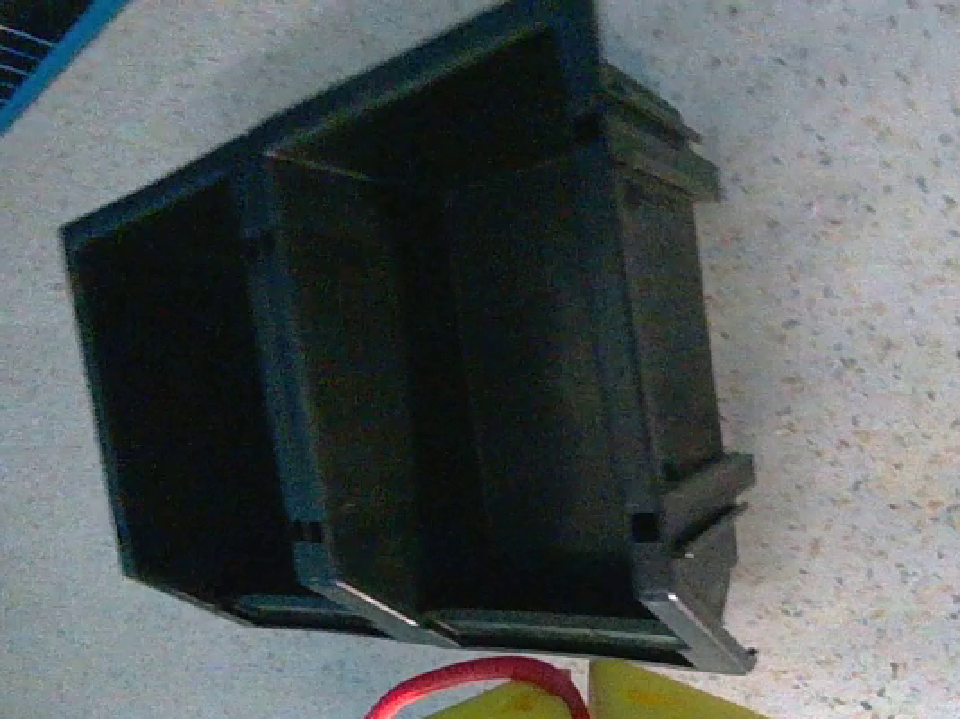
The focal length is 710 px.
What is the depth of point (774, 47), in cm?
20.5
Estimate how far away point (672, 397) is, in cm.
18.6
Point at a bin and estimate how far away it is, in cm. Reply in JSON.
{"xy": [413, 359], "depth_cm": 24.8}
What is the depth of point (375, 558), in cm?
22.7
